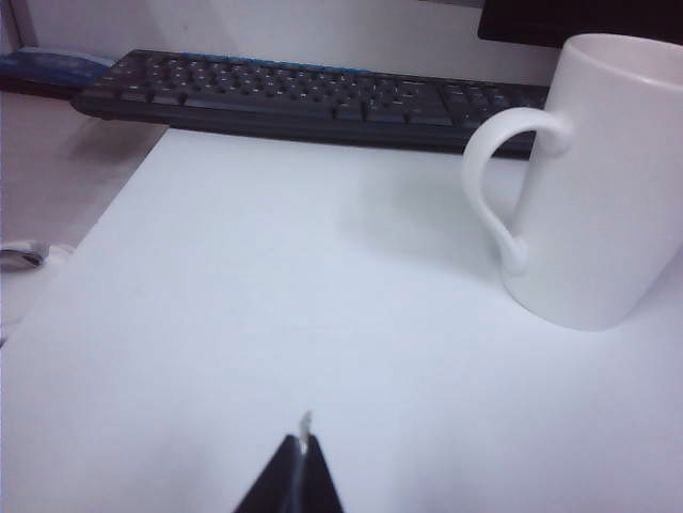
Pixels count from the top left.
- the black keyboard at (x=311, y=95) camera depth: 38.1 cm
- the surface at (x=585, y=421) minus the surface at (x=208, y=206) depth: -9.5 cm
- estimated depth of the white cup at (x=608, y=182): 20.1 cm
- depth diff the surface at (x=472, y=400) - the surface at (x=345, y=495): 3.8 cm
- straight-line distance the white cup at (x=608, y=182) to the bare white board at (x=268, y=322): 16.0 cm
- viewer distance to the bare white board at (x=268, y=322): 22.8 cm
